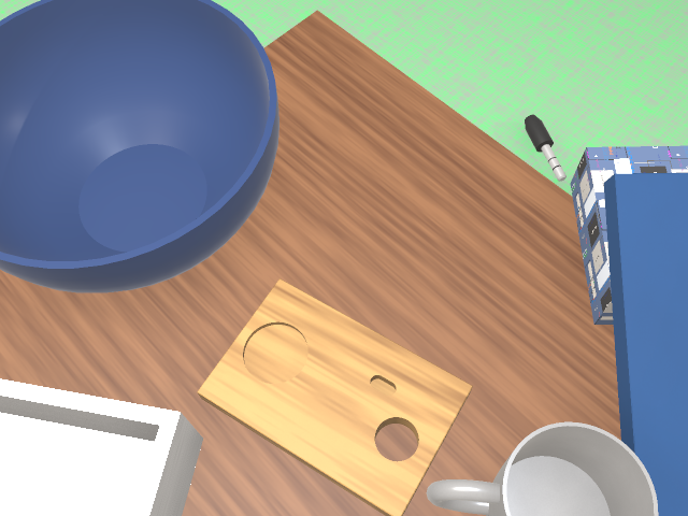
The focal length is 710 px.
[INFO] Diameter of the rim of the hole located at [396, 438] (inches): 1.0
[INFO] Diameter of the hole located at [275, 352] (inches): 1.6
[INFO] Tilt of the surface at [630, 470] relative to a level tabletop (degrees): 90
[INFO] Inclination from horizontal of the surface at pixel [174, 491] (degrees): 90
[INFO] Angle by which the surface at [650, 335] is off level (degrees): 18
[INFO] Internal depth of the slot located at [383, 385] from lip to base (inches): 0.3
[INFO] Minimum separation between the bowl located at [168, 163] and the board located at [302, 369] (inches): 1.6
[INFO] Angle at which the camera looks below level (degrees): 62
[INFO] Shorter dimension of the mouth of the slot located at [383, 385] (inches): 0.4
